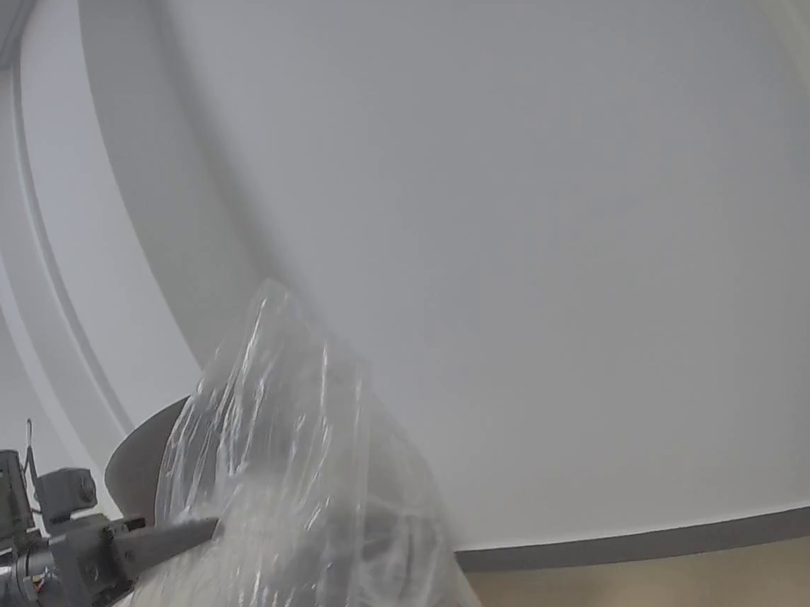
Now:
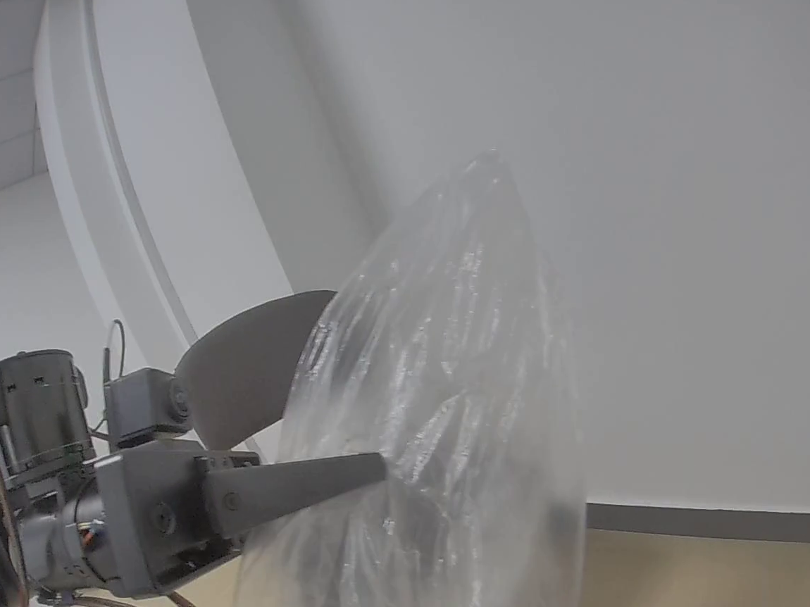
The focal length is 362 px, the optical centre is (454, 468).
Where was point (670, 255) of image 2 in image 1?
[549, 300]
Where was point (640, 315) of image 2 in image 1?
[532, 361]
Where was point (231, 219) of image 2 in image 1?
[147, 314]
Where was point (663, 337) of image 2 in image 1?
[557, 378]
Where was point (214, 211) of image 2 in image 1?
[132, 307]
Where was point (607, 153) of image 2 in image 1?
[478, 214]
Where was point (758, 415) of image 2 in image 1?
[664, 435]
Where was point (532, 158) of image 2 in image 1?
[412, 228]
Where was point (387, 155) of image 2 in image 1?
[286, 240]
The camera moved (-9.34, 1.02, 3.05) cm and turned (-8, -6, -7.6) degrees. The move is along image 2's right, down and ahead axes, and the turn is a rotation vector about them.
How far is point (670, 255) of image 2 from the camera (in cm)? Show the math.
Match in image 1: (549, 300)
Lens distortion: too large to triangulate
Depth ≈ 51.6 cm
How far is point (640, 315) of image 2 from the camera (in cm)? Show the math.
Match in image 1: (532, 361)
Lens distortion: too large to triangulate
Depth ≈ 60.7 cm
